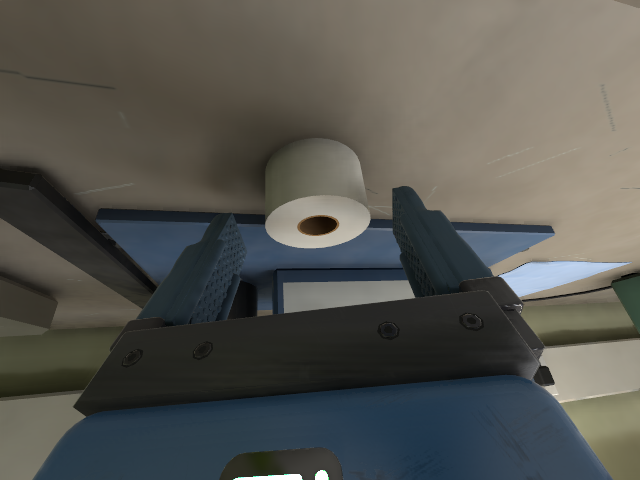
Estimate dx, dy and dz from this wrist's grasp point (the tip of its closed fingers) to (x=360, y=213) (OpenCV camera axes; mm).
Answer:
(27, -5, 3)

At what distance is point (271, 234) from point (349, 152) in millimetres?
69

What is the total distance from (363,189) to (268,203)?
0.183ft

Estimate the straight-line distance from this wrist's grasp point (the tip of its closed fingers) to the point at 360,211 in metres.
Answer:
0.027

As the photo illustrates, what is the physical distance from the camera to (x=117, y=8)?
9.5cm

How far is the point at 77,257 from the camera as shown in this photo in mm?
231

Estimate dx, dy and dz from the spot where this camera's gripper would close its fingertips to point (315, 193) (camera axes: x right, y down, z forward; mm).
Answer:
(1, -13, -16)

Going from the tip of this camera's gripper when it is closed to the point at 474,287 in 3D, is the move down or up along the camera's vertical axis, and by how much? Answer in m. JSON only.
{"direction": "down", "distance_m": 0.024}

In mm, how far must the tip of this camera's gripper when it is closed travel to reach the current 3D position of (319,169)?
29

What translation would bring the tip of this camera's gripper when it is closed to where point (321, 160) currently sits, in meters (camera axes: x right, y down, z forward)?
(0.004, -0.033, -0.006)

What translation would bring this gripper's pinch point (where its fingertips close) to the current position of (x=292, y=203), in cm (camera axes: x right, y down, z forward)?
(-1.1, -0.9, -1.2)

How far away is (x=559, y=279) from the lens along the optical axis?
1.687ft

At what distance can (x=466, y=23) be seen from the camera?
10.9 centimetres

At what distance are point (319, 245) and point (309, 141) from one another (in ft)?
0.232

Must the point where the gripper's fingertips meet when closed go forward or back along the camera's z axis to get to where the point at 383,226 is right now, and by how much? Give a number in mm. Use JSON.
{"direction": "forward", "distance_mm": 87}

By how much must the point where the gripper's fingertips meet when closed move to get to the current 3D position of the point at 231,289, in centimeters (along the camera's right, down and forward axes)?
(-4.0, 3.4, -2.3)

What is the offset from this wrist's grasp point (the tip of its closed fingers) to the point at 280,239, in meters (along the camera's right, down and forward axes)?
(-0.023, 0.010, 0.024)

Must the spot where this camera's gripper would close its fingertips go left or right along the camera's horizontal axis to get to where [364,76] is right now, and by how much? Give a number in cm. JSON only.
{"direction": "right", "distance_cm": 2.4}

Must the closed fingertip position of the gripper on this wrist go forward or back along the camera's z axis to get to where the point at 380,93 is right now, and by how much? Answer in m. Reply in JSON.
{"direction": "back", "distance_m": 0.020}

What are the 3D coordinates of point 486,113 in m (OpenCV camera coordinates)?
(0.093, -0.070, 0.150)
